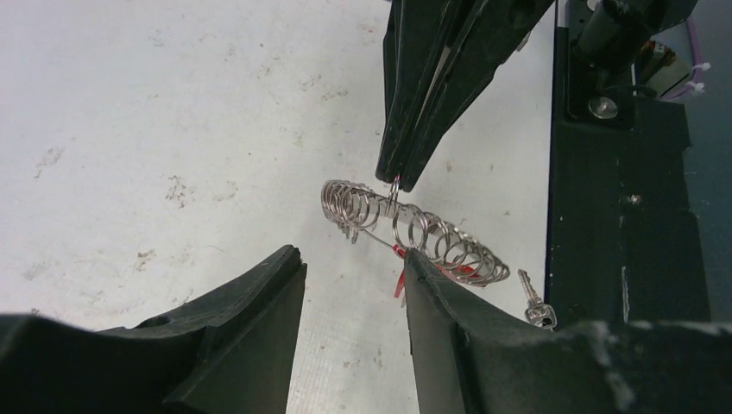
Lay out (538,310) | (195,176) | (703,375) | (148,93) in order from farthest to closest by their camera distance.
(148,93) > (195,176) > (538,310) > (703,375)

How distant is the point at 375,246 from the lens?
33.8cm

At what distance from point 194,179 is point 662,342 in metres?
0.388

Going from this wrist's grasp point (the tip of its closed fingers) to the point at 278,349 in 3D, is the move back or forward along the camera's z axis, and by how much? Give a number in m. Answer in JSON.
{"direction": "back", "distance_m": 0.041}

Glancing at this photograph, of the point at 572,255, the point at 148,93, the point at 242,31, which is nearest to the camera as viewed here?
the point at 572,255

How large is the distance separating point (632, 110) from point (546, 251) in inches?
7.74

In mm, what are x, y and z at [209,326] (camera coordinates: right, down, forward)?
(-29, 22, 70)

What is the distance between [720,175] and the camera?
366mm

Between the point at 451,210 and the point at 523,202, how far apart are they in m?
0.071

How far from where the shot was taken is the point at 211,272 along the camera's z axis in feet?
1.077

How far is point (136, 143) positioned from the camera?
0.383m

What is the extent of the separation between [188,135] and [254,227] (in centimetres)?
13.1

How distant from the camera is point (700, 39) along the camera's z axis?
441 millimetres

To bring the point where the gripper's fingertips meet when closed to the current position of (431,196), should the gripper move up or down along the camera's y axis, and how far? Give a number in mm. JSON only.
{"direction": "up", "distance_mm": 32}

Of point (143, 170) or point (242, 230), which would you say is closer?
point (242, 230)

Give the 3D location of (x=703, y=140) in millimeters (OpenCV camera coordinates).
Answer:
(353, -74, 383)

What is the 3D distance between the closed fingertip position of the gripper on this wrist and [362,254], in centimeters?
18.7

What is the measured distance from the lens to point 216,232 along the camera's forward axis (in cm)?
34.3

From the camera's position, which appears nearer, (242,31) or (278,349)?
(278,349)

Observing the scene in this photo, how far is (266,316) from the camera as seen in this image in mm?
95

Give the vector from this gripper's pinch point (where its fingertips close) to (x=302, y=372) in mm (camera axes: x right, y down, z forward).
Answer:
(-44, 110, 146)

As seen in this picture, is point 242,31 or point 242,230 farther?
point 242,31

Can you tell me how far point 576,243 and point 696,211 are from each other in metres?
0.125

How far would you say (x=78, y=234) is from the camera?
0.342 meters

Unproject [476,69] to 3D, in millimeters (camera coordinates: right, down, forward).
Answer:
(40, -51, 132)

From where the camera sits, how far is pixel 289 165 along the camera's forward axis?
0.372 meters

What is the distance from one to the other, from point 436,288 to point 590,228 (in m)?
0.313
